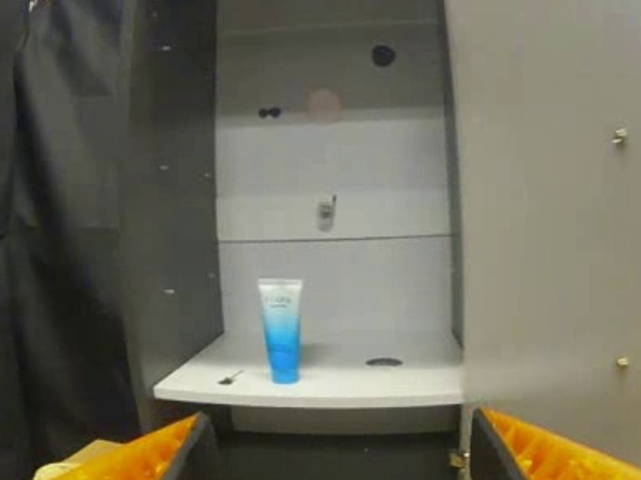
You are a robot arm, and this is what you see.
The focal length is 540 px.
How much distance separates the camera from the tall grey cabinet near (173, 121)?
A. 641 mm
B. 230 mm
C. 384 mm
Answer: A. 641 mm
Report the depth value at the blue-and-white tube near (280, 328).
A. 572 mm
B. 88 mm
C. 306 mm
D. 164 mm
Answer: A. 572 mm
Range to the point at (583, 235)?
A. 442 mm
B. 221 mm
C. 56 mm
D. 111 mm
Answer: B. 221 mm
